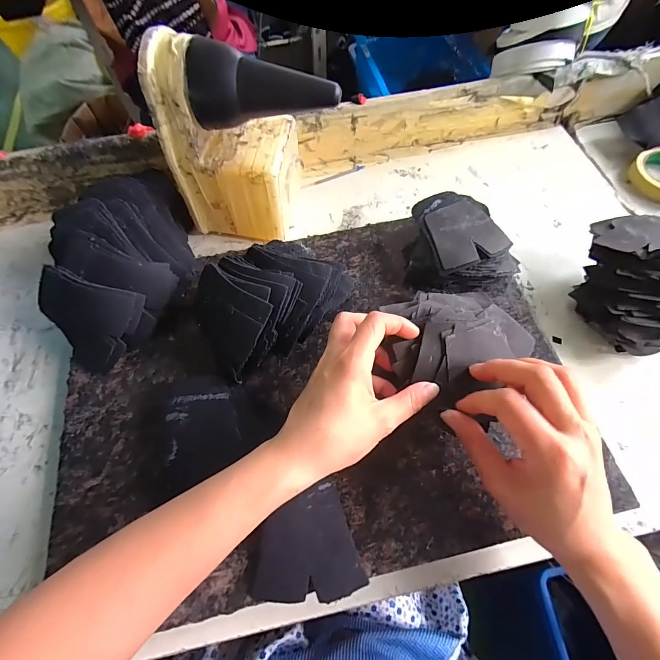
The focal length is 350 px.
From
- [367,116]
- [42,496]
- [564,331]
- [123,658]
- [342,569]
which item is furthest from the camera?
[367,116]

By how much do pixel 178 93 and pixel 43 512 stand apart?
0.413 meters

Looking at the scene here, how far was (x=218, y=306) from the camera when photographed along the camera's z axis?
1.071ft

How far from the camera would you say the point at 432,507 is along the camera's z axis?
0.301 m

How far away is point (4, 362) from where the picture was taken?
1.326ft

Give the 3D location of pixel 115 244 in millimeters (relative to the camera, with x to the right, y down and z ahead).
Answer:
(-217, -87, 350)

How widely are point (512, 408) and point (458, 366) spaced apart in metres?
0.060

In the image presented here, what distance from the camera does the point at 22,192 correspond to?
1.562 ft

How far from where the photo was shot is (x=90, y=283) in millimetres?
341

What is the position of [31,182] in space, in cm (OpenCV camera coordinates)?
(-39.9, -19.8, 46.2)

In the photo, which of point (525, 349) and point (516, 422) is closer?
point (516, 422)

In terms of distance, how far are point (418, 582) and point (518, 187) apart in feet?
1.659

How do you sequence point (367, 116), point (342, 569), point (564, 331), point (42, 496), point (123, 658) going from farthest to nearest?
point (367, 116), point (564, 331), point (42, 496), point (342, 569), point (123, 658)

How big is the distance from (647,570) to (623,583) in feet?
0.106

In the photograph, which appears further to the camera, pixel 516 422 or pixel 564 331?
pixel 564 331

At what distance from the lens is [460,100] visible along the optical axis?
0.482 metres

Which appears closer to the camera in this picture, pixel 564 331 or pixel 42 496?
pixel 42 496

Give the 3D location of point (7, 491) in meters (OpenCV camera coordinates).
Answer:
(-0.322, 0.162, 0.345)

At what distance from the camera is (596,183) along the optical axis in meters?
0.491

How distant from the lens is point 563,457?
21.1 centimetres

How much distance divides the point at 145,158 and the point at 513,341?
1.690ft

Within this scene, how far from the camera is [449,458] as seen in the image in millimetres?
319

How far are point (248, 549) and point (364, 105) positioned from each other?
1.750 ft
